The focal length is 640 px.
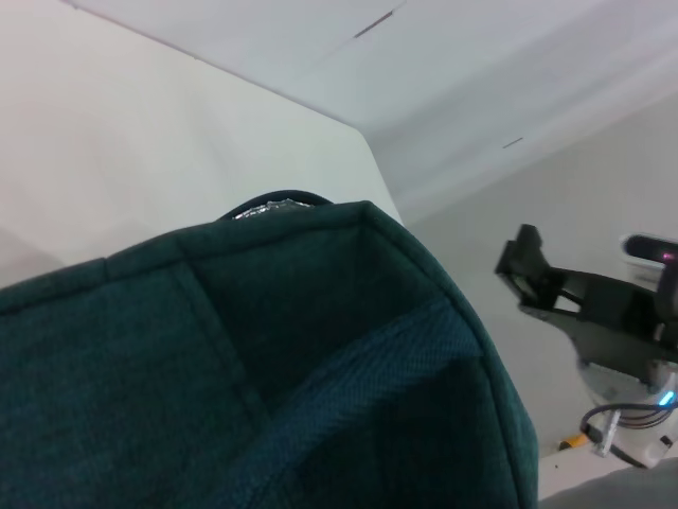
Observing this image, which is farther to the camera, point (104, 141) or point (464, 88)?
point (464, 88)

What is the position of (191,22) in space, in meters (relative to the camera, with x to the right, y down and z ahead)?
(-0.108, -0.181, 0.501)

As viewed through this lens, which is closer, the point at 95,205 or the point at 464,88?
the point at 95,205

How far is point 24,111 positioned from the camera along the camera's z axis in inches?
14.43

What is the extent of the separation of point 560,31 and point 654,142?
28.48 inches

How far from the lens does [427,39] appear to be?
677 mm

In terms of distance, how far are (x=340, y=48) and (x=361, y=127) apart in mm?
230

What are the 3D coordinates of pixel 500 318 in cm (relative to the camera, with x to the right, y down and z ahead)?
(40.4, 14.7, 155.2)

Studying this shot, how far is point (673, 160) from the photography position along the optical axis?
138.4 centimetres

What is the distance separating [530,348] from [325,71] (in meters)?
1.08

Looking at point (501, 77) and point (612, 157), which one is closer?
point (501, 77)

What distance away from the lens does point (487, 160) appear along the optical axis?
1296mm

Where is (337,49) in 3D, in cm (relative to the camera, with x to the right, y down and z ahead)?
(0.5, -20.1, 62.6)

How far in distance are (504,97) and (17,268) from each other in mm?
792

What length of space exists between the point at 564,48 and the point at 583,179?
0.65 meters

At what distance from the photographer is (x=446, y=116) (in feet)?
3.07

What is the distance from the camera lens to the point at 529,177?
1481mm

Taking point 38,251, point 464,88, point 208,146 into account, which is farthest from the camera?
point 464,88

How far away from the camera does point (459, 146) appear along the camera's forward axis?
3.657 feet

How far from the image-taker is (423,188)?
4.291 feet

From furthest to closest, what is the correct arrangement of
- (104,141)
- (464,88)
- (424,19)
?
(464,88)
(424,19)
(104,141)

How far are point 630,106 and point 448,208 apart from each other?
1.451 feet

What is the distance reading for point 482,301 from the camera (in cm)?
156.1
